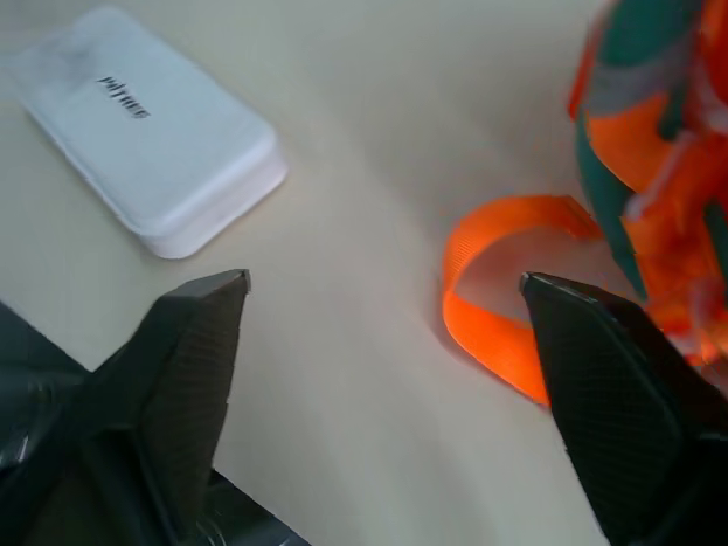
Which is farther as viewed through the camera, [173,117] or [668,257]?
[173,117]

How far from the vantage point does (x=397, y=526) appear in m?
0.157

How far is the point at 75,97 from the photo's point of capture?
0.753 ft

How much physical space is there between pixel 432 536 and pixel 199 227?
0.495ft

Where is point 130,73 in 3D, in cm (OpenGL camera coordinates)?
(-12.1, 10.3, -23.4)

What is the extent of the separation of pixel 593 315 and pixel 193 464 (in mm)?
66

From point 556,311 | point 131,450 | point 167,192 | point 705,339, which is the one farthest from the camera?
point 167,192

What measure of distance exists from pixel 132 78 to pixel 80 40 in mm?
55

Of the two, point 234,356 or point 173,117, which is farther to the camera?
point 173,117

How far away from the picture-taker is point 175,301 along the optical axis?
0.073 meters

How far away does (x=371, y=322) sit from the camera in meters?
0.190

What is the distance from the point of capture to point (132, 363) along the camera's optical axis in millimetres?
61

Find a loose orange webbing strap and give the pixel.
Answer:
(500, 290)

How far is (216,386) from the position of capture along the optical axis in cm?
7.9

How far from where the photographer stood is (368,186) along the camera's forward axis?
0.732 ft

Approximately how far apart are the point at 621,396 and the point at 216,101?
0.688 feet

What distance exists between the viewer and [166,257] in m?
0.206

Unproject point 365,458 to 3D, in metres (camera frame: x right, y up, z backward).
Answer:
(0.000, -0.067, -0.167)
